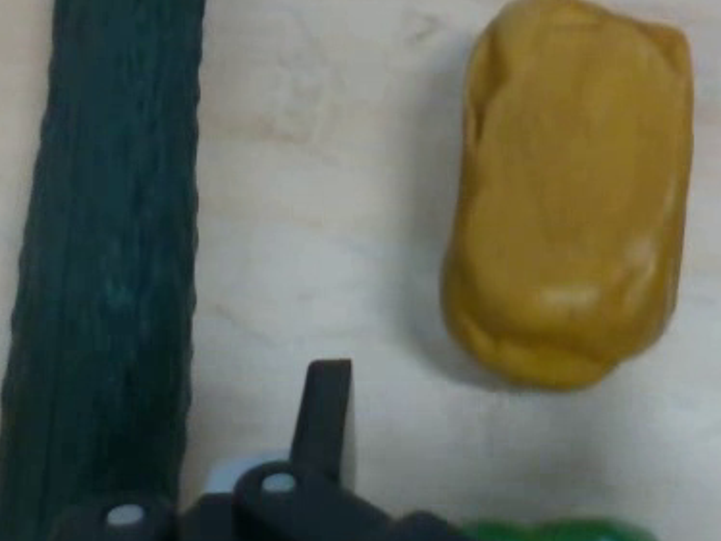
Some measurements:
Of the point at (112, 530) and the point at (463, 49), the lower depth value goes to the point at (112, 530).
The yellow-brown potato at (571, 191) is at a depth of 24.4 centimeters.
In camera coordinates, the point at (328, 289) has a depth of 28.3 centimeters.
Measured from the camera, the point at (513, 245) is 24.2 centimeters away.
